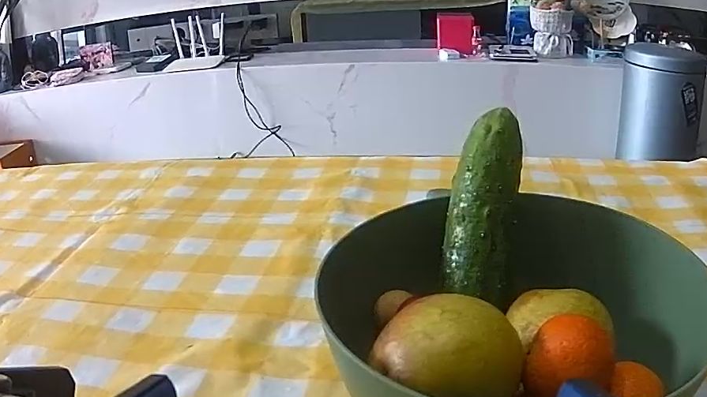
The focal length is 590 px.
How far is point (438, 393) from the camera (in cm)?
21.8
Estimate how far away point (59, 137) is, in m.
1.956
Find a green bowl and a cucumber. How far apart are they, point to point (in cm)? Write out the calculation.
Green bowl: at (664, 301), depth ≈ 29.6 cm
Cucumber: at (489, 170), depth ≈ 32.1 cm
Difference in the image plane ≈ 12.0 cm
Depth difference = 32.1 - 29.6 = 2.5 cm
Distance = √(difference in the image plane² + depth difference²) = √(12.0² + 2.5²) = 12.3 cm
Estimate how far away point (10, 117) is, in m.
1.948
